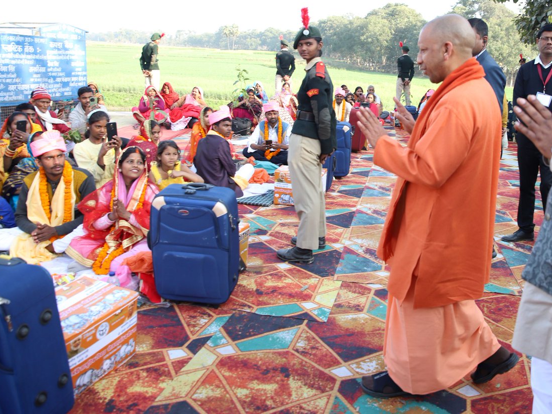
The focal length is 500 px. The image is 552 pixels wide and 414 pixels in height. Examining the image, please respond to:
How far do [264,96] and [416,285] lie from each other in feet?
37.1

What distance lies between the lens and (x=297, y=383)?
2638 mm

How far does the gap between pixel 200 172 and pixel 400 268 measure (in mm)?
3608

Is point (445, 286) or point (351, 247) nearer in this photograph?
point (445, 286)

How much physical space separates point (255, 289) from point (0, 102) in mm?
8196

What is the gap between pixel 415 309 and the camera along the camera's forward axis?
7.51 ft

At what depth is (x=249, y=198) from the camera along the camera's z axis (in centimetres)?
627

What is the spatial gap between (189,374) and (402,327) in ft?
3.81

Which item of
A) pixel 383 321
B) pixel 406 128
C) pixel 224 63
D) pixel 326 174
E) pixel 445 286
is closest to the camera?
pixel 445 286

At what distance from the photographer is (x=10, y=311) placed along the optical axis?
1913mm

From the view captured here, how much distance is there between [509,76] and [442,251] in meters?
47.6

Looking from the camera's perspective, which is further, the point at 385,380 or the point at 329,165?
the point at 329,165

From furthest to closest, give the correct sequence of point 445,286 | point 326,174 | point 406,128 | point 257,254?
1. point 326,174
2. point 257,254
3. point 406,128
4. point 445,286

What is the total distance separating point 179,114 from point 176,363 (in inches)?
389

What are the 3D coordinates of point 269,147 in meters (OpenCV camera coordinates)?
(-0.10, -0.90, 7.64)

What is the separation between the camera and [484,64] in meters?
3.92

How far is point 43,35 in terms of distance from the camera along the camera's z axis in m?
11.1

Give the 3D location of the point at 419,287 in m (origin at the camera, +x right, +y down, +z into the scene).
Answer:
(0.63, 0.35, 2.20)

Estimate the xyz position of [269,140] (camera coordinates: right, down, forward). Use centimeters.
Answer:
(-10, -102, 767)

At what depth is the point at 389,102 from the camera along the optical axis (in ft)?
79.7

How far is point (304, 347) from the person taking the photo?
2.98 metres

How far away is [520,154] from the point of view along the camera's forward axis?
15.2ft

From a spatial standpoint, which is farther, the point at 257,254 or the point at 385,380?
the point at 257,254
